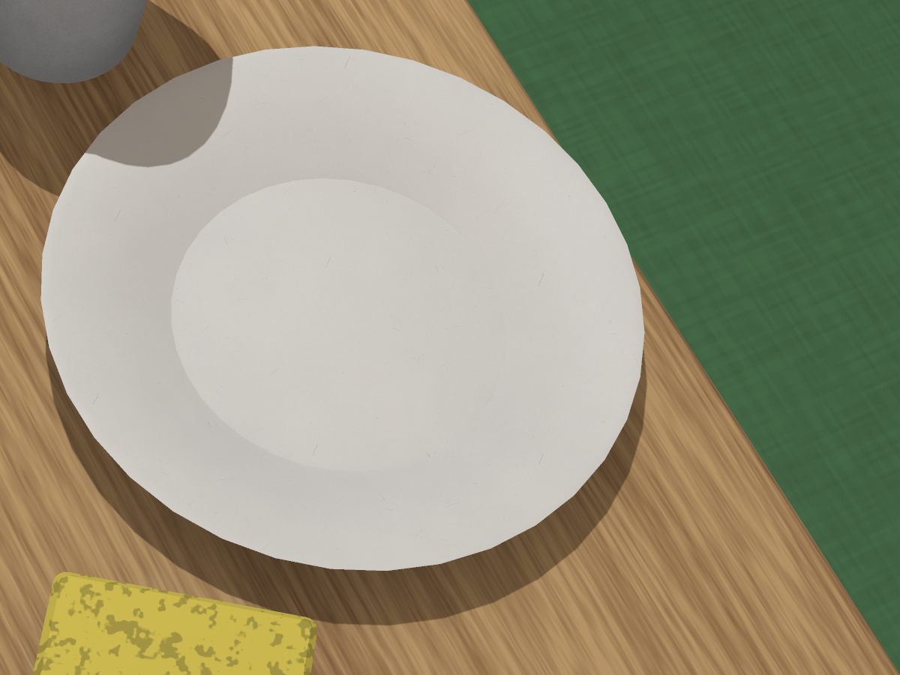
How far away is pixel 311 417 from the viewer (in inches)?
29.52

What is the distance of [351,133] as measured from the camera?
2.607ft

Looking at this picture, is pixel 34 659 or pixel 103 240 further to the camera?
pixel 103 240

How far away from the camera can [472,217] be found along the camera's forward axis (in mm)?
792

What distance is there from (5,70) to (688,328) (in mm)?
969

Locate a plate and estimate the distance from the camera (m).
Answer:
(342,308), 0.770 m

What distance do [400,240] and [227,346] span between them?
2.56 inches

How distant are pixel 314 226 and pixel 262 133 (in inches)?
1.29

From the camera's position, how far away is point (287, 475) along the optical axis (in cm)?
73.6

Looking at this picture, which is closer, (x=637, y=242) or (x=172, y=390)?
(x=172, y=390)

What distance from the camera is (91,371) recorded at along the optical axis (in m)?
0.730

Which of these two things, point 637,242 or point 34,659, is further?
point 637,242

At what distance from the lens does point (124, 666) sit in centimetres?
67.8

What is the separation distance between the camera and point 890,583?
1.650 m

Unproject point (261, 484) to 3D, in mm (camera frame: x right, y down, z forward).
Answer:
(-52, 41, 729)

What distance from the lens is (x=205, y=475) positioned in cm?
72.4

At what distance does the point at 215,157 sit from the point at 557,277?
107mm

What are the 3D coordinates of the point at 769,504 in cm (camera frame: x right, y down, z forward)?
(9.3, 4.8, 76.9)
